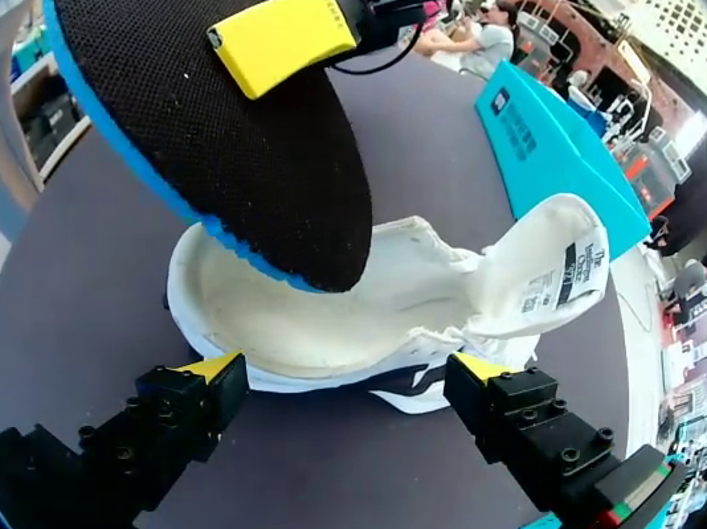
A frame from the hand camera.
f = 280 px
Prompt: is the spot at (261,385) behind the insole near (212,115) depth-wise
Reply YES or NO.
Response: YES

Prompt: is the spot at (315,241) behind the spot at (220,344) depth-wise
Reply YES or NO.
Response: NO

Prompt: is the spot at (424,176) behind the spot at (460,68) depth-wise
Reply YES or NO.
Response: NO

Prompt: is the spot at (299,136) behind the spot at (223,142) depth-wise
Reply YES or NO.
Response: YES

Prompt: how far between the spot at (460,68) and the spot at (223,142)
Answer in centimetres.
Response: ~196.3 centimeters

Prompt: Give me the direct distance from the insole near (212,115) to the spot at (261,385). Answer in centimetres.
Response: ~17.5 centimeters

